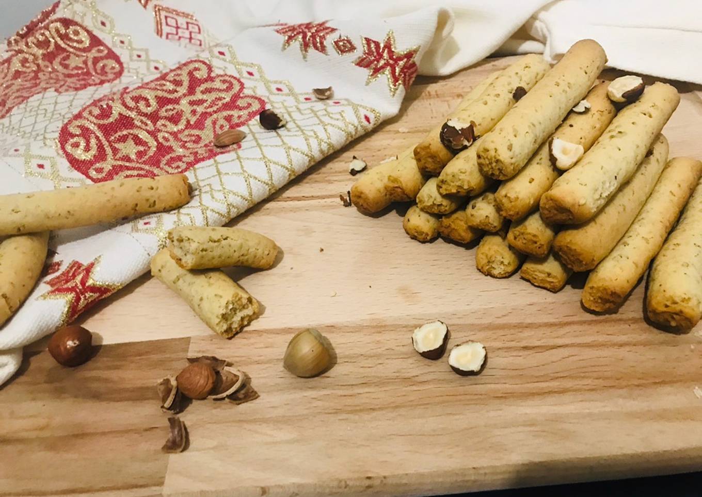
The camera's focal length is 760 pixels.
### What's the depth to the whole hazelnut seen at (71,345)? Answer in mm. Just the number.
305

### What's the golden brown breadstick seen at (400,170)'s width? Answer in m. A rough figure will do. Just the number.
0.02

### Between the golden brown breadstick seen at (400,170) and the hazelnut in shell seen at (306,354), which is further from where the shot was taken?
golden brown breadstick

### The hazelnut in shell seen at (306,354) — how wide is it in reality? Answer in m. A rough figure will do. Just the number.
0.02

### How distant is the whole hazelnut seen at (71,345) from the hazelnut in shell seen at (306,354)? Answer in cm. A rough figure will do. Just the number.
10

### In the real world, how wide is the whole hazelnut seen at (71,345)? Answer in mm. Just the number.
16

